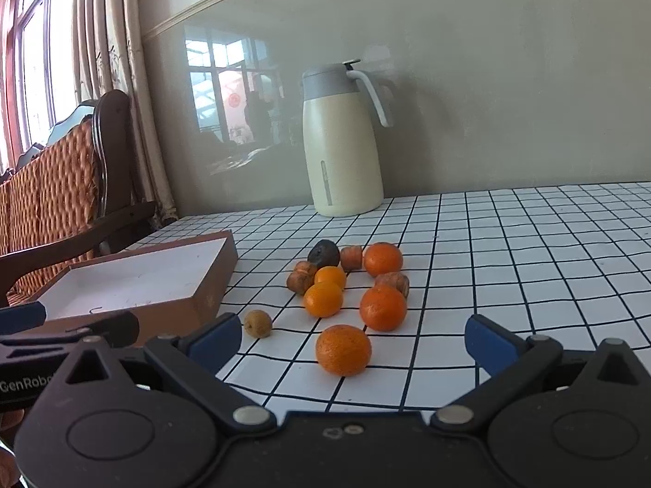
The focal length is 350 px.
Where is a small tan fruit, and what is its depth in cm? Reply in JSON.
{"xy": [258, 322], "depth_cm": 29.2}
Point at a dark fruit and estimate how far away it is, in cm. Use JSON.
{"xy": [324, 253], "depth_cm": 40.1}
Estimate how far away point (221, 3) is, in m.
0.669
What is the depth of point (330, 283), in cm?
32.3
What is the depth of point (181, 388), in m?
0.063
